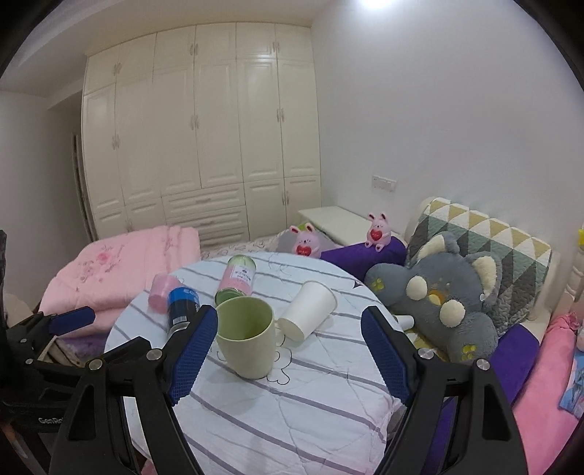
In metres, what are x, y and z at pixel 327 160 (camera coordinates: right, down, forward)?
(0.375, -0.845, 1.997)

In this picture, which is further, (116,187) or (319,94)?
(319,94)

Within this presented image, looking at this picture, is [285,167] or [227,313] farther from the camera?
[285,167]

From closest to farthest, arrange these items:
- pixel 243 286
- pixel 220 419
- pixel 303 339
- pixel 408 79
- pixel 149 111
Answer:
1. pixel 220 419
2. pixel 303 339
3. pixel 243 286
4. pixel 408 79
5. pixel 149 111

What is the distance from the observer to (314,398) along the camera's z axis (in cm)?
24.1

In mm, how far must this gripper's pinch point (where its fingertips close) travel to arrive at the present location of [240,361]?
163

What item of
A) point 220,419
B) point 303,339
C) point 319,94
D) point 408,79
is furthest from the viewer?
point 319,94

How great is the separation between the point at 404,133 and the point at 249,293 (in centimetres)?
126.7

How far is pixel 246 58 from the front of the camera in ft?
4.940

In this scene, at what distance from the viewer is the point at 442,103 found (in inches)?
29.36

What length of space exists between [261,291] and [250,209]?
1.743 metres

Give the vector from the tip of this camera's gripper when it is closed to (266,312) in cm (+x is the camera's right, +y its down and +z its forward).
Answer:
(-2.8, 4.2, 14.6)

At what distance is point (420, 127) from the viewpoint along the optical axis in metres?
0.946

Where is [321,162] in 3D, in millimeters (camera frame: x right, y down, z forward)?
(335, -878, 2131)

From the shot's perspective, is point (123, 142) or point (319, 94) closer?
point (123, 142)

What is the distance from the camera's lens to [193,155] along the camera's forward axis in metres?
1.753

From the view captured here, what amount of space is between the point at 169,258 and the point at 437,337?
1.272 metres

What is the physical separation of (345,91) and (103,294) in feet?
6.761

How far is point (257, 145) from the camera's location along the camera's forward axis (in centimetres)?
190.4

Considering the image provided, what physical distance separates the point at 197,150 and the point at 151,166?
17.74 inches

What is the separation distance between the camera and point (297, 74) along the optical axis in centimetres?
171.0

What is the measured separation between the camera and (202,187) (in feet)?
6.207

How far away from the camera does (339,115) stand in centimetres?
162.7

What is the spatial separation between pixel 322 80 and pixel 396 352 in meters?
2.319

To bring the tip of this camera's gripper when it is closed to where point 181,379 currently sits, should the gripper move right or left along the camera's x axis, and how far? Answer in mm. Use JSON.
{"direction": "left", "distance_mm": 42}

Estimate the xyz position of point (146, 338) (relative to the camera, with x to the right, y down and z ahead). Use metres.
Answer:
(-0.261, 0.162, 0.333)

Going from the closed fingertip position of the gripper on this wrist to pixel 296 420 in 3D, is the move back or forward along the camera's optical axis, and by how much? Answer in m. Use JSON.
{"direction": "forward", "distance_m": 0.083}
